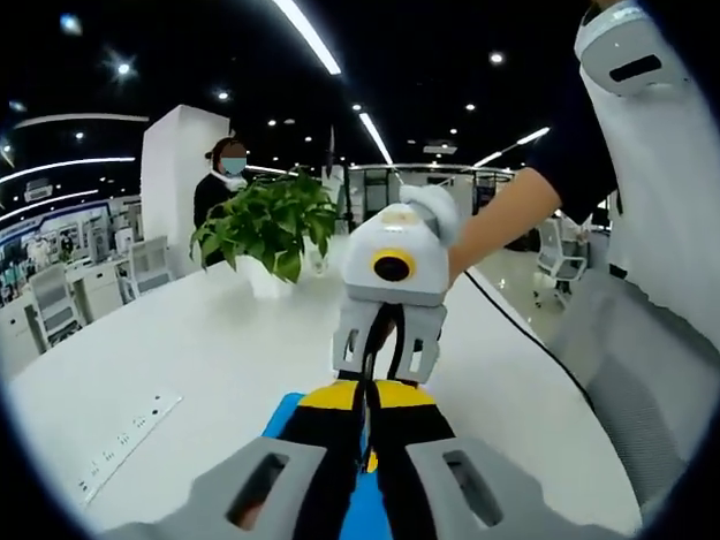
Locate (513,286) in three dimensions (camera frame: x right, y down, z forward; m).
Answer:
(2.075, 0.217, 2.830)

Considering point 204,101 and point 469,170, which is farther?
point 469,170

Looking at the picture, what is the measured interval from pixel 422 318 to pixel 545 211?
209 millimetres

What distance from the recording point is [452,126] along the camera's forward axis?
4096 mm

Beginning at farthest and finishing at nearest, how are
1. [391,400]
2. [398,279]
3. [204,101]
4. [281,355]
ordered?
[204,101]
[281,355]
[398,279]
[391,400]

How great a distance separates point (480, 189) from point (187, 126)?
6095 millimetres

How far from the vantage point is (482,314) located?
1.581ft

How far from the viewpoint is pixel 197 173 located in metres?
2.519

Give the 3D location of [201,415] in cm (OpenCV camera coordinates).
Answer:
(-21.1, 19.0, 22.7)

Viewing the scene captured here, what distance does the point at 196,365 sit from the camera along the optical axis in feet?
1.074

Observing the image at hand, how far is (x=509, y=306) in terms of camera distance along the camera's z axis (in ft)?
1.644

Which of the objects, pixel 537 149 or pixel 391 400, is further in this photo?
pixel 537 149

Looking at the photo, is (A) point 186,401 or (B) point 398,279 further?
(A) point 186,401

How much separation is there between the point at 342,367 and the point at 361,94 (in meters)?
4.045

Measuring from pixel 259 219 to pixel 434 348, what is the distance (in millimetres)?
477

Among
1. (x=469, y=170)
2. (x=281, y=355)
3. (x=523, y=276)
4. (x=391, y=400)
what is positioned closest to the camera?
(x=391, y=400)

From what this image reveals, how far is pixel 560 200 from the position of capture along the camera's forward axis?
0.700 ft

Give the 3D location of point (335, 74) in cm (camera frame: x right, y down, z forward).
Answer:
(-29.0, -225.2, 212.1)

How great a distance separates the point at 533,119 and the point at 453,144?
2215 millimetres

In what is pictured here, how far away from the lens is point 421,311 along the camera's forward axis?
0.180 m

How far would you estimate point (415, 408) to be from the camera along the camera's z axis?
0.251 feet

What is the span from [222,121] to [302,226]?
365.1cm

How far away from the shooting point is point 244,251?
51.2cm
